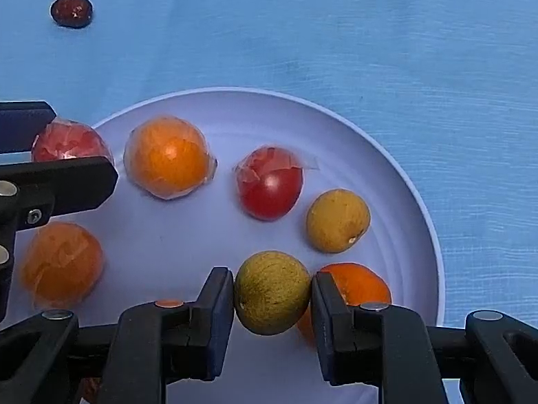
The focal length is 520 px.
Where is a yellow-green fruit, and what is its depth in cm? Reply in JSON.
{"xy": [271, 283], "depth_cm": 13.6}
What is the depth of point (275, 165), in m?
0.23
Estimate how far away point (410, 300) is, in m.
0.20
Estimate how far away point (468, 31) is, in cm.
29.6
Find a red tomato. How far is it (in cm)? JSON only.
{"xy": [267, 177], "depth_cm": 22.5}
